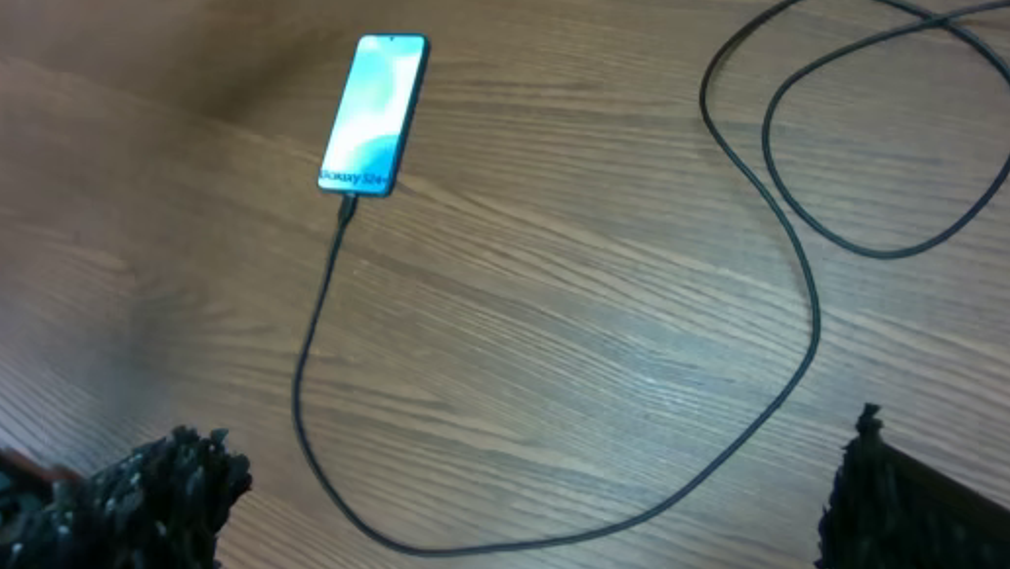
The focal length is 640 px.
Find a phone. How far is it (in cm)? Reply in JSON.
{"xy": [391, 53], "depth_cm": 59.5}
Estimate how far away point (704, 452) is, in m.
0.43
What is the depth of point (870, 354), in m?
0.42
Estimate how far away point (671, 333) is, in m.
0.46
